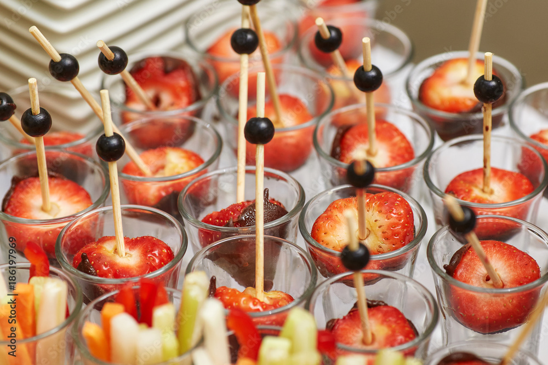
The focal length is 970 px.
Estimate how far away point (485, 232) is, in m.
0.400
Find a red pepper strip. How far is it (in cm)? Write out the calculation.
Pixel: (244, 333)
Opposite edges: (233, 308), (256, 360)
Size in the image = sqrt((256 - 233)**2 + (360 - 308)**2) = 57 px
Physical size ~ 2.0 cm
Depth = focal length * physical size / size in the image = 970 * 2.0 / 57 = 34.0 cm
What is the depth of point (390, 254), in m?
0.387
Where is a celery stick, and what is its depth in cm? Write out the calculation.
Pixel: (191, 308)
Opposite edges: (181, 353), (198, 271)
Size in the image = sqrt((198 - 181)**2 + (353 - 271)**2) = 84 px
Physical size ~ 3.0 cm
Depth = focal length * physical size / size in the image = 970 * 3.0 / 84 = 34.6 cm
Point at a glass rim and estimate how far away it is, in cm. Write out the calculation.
Pixel: (283, 242)
Opposite edges: (199, 250), (315, 287)
Size in the image = sqrt((315 - 199)**2 + (287 - 250)**2) = 122 px
Physical size ~ 4.7 cm
Depth = focal length * physical size / size in the image = 970 * 4.7 / 122 = 37.4 cm
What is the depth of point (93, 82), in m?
0.536
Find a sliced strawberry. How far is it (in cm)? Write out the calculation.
Pixel: (132, 260)
Opposite edges: (73, 259), (173, 254)
Size in the image = sqrt((173 - 73)**2 + (259 - 254)**2) = 100 px
Physical size ~ 4.2 cm
Depth = focal length * physical size / size in the image = 970 * 4.2 / 100 = 40.7 cm
